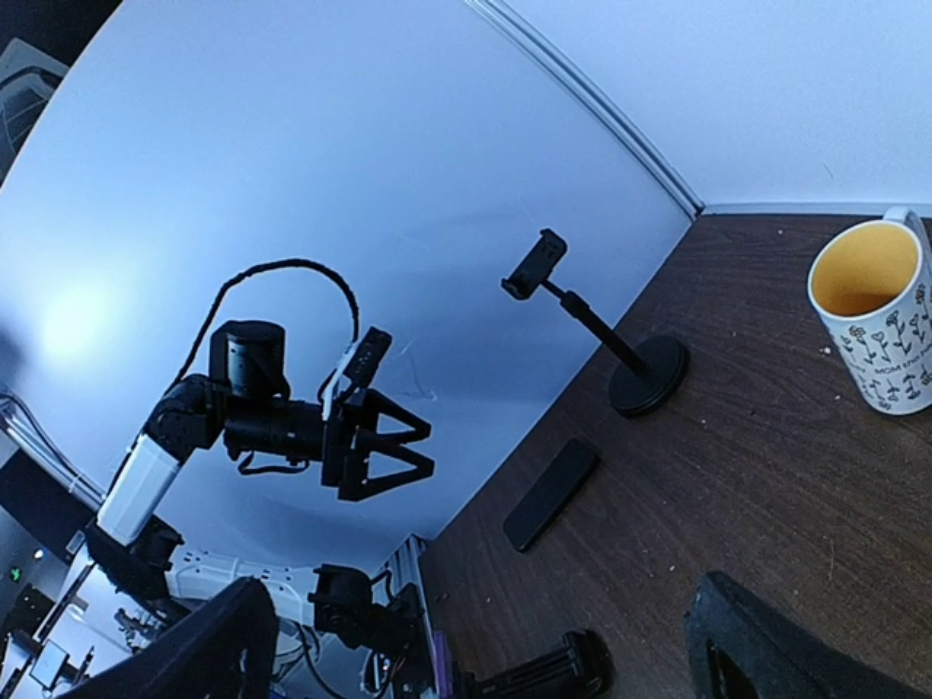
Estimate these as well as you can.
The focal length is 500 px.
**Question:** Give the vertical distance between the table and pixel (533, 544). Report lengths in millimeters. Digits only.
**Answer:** 0

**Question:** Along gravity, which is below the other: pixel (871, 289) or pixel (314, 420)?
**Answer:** pixel (871, 289)

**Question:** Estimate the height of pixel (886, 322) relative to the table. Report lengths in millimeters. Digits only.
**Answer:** 109

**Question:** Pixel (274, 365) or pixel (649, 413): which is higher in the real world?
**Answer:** pixel (274, 365)

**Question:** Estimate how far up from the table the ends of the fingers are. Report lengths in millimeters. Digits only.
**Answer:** 286

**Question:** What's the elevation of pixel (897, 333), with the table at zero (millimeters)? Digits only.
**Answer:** 97

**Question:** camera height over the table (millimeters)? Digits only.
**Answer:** 347

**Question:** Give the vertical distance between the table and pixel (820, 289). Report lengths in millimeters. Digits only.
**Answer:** 110

